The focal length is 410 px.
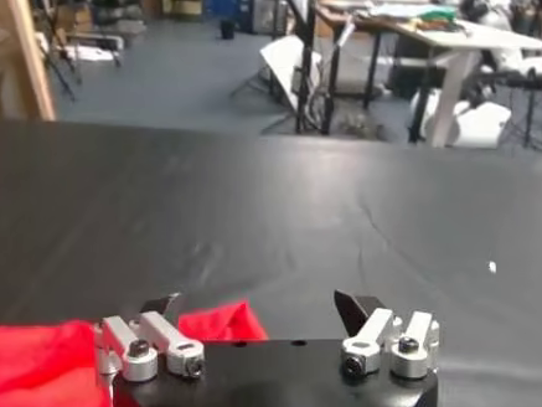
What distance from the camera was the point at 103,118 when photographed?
2804mm

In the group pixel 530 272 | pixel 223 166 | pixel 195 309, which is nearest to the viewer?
pixel 195 309

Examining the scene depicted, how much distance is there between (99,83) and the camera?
3472mm

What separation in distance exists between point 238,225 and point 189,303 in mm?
104

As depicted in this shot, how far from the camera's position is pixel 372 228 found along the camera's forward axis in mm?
382

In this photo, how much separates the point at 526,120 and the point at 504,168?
267.3 cm

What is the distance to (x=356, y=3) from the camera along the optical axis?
2.491 metres

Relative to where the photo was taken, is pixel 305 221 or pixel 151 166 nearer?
pixel 305 221

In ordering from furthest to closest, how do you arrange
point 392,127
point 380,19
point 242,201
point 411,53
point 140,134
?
point 411,53 → point 392,127 → point 380,19 → point 140,134 → point 242,201

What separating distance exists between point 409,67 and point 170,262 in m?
3.723

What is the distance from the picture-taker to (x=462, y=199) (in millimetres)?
440

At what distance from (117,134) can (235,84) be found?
10.715ft

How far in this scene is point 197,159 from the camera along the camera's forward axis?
0.479 meters

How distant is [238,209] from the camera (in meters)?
0.396

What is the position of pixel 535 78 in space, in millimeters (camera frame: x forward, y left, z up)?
(1282, -791, 374)

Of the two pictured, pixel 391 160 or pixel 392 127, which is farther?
pixel 392 127

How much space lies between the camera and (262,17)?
587.3 cm

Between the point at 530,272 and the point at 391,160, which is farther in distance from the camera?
the point at 391,160

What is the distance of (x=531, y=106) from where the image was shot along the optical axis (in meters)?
2.753

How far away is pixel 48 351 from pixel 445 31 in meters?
1.548

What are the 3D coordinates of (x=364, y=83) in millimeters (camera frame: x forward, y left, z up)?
(3619, -799, 1038)

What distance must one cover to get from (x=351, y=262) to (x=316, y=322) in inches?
2.92

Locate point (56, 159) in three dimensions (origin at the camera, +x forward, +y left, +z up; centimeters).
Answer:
(46.0, 25.1, 5.1)
